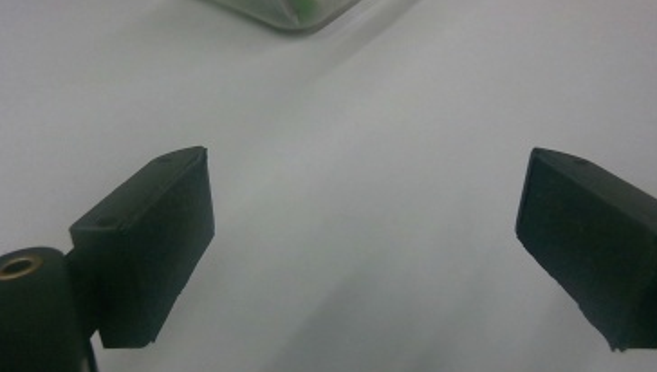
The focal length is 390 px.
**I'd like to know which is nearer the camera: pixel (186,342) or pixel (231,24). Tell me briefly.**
Pixel (186,342) is nearer the lens.

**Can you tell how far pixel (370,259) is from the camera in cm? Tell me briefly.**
Roughly 14.1 centimetres.

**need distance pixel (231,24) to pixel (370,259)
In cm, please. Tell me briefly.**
Roughly 18.0 centimetres in a straight line.

